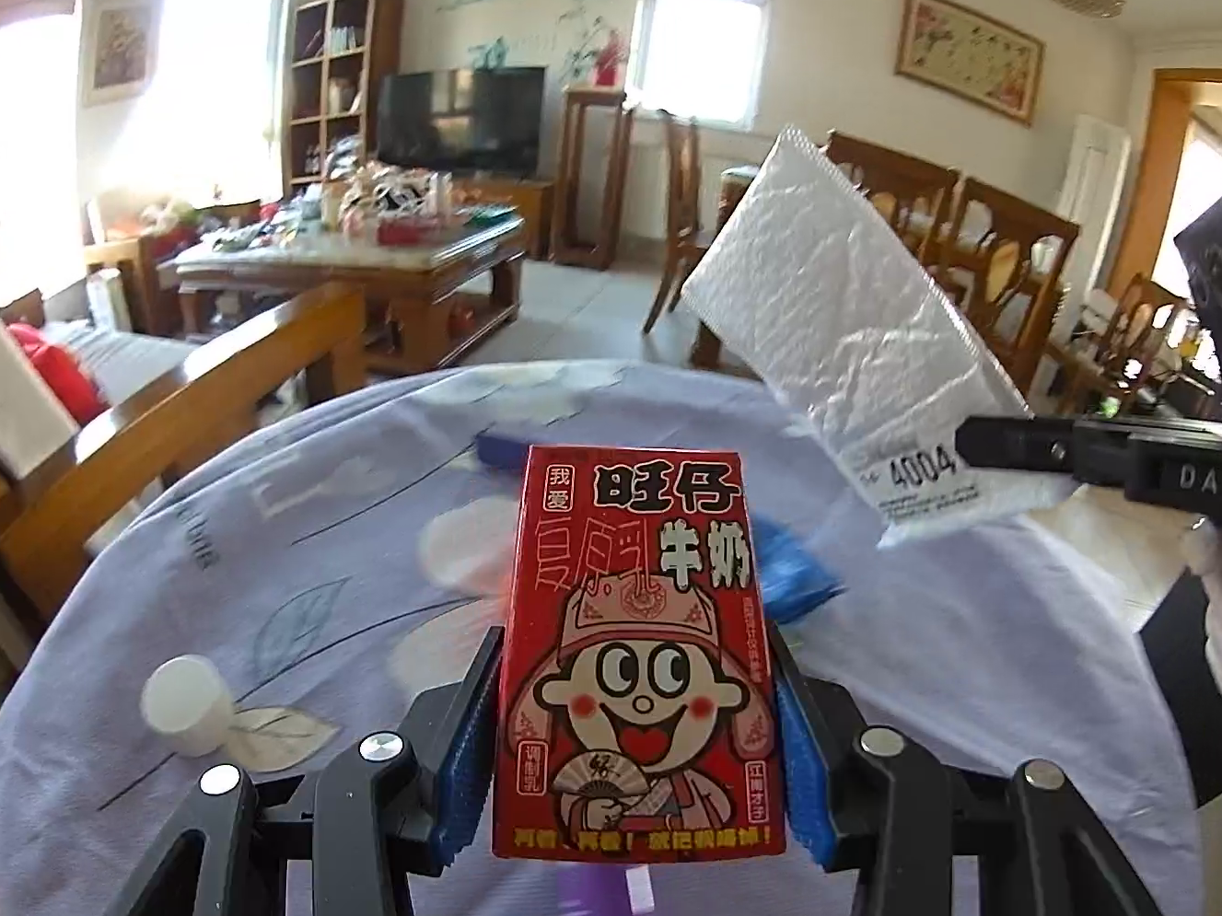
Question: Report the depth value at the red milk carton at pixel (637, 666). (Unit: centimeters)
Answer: 10.0 cm

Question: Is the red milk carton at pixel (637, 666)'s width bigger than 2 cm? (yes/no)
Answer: Yes

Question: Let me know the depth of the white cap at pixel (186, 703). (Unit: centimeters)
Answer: 15.0 cm

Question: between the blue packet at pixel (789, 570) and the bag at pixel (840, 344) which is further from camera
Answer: The blue packet

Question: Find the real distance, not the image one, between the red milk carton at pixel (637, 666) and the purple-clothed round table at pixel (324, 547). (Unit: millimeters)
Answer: 208 mm

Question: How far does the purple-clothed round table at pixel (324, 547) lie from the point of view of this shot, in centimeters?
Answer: 24.5 cm

